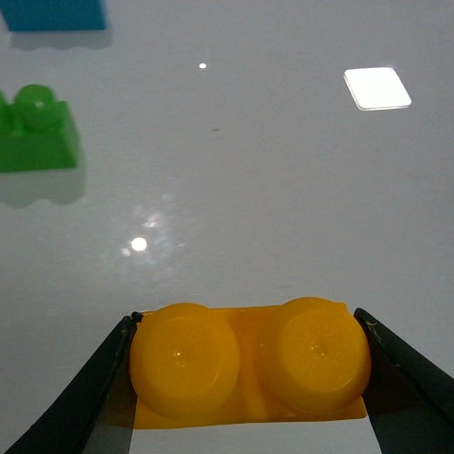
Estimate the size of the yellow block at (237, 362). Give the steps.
Real span ≈ 5.4 cm
Opposite edges: (131, 367), (369, 356)
Span in the image = √((369 − 131)² + (367 − 356)²) = 238 px
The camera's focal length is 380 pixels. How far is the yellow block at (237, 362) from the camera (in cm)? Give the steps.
Depth = focal length × real span / span in the image = 380 × 5.4 / 238 = 8.6 cm
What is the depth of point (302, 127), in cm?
32.0
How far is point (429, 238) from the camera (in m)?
0.270
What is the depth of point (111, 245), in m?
0.261
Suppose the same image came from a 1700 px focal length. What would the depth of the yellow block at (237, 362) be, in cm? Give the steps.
Depth = focal length × real span / span in the image = 1700 × 5.4 / 238 = 38.6 cm
